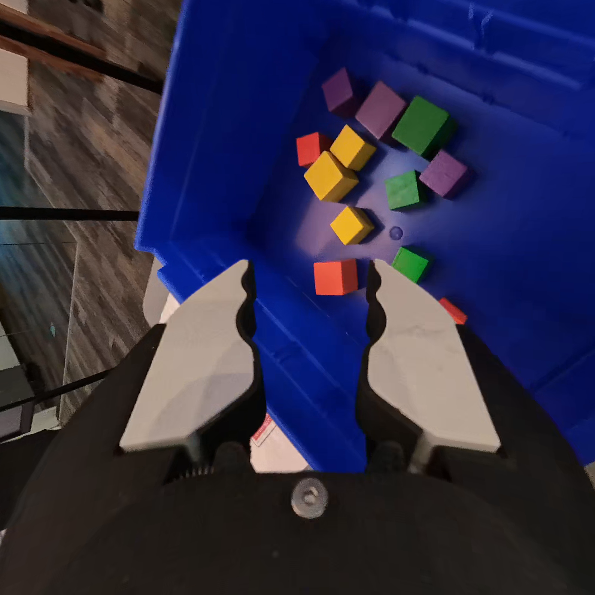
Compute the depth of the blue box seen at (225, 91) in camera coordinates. Approx. 20.2 cm.
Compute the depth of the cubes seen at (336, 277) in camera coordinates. Approx. 22.2 cm.
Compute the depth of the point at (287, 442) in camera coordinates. Approx. 33.4 cm.
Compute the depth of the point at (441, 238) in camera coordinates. Approx. 19.5 cm.
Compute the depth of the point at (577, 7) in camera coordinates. Approx. 8.1 cm.
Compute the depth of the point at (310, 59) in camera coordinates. Approx. 22.2 cm.
